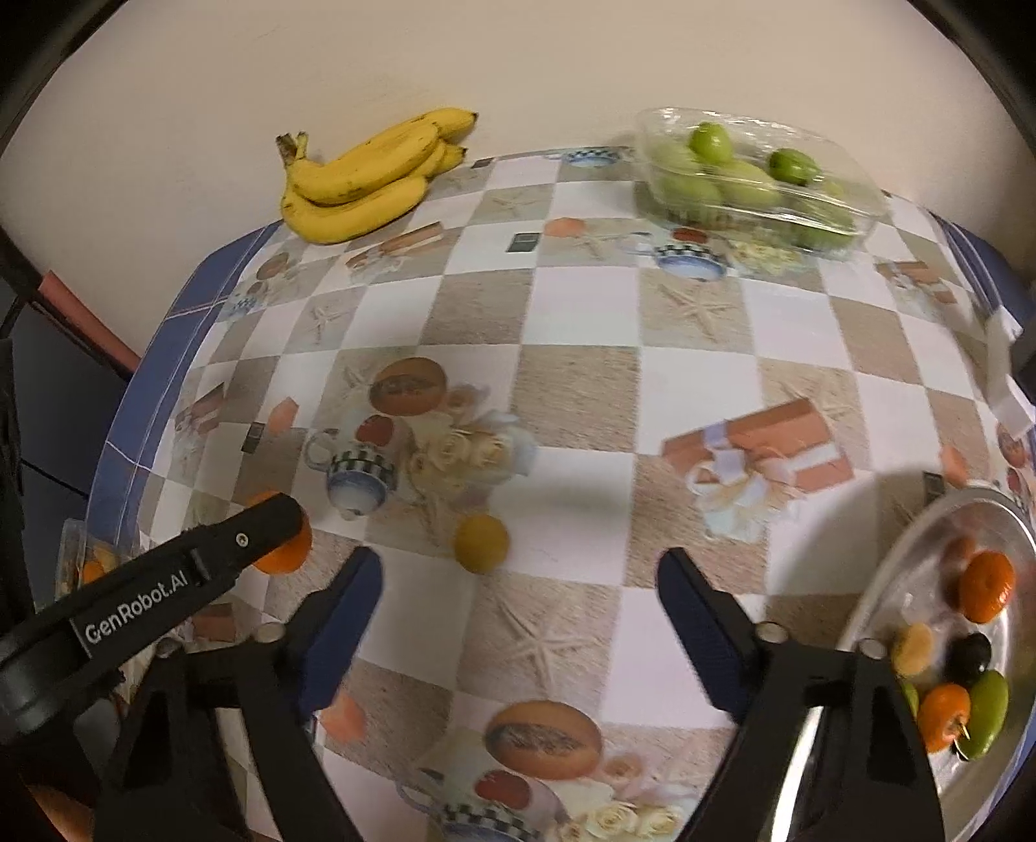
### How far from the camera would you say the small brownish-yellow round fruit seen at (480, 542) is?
About 16.3cm from the camera.

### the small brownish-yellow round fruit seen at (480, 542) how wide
That'd be about 2.4cm.

